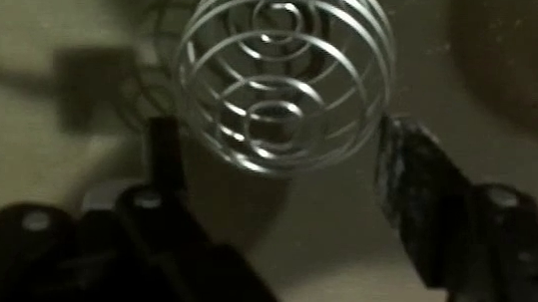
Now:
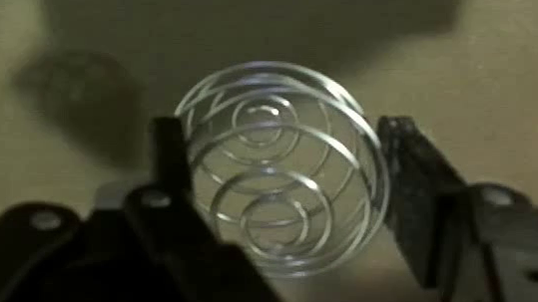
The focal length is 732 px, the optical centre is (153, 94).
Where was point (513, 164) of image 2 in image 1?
[404, 297]
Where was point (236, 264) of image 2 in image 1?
on the gripper
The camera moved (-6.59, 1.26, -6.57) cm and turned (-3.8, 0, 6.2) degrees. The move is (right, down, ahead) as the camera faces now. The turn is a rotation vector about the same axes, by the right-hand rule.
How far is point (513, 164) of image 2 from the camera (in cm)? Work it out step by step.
Same point in image 1: (404, 297)
Lens distortion: small
With the camera's turn undone = (404, 297) rotated by (3.8, 0, -6.2) degrees = (418, 218)
Shift in x = 418 - 513 = -95 px
Pixels from centre = 418 - 153 = 265 px
Depth = (focal length * move right - pixels from centre * move ahead) / shift = (732 * (-6.59) - 265 * (-6.57)) / (-95) = (-4823.88 - (-1741.05)) / (-95) = -3082.83 / (-95) = 32.5 cm
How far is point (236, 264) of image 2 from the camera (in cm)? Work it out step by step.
Same point in image 1: it moves with the camera, so can't triangulate
Depth: about 10.0 cm
